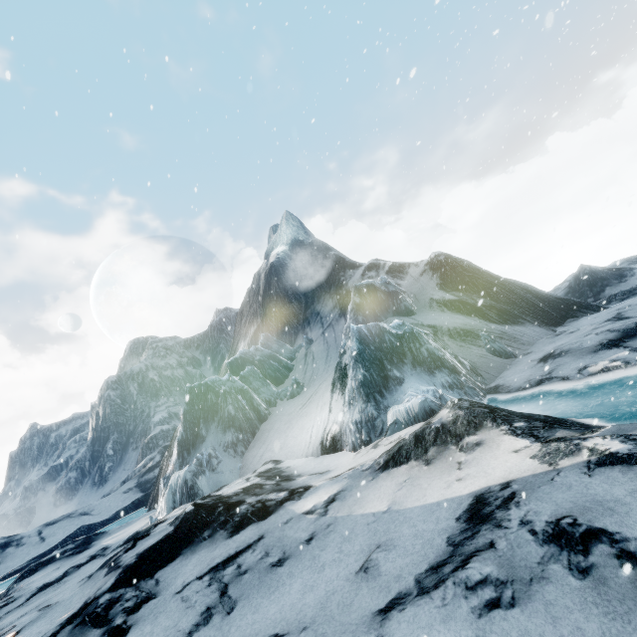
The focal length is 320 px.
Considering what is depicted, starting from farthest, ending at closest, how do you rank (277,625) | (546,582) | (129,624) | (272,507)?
1. (272,507)
2. (129,624)
3. (277,625)
4. (546,582)

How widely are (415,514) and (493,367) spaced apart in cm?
1399

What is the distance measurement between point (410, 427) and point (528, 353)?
10.7 meters

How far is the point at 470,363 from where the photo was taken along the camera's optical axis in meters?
18.2

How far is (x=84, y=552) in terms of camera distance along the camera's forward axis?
18.1 m

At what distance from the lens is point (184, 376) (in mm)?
66375

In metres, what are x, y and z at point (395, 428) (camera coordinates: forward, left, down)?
(12.34, -2.99, 4.26)

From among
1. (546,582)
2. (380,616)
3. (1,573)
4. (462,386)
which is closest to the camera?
(546,582)

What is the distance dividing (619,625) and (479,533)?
6.30ft

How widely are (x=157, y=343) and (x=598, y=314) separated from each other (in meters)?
79.9

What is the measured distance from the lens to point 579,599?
10.1 ft

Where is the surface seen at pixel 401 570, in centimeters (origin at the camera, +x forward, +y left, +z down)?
(489, -128, 388)

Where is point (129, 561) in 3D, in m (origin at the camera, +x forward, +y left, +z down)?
(8.97, 5.31, 6.85)

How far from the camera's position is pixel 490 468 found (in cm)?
641

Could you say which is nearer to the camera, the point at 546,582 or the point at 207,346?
the point at 546,582

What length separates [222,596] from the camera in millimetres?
6426

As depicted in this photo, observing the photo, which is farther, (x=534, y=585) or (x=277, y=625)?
(x=277, y=625)

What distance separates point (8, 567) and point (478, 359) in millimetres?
40533

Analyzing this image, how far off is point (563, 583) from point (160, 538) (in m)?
10.5

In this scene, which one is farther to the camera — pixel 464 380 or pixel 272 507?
pixel 464 380

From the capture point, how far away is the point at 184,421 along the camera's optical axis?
23594 mm

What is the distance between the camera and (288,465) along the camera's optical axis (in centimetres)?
1620

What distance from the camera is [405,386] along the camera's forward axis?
15664 mm
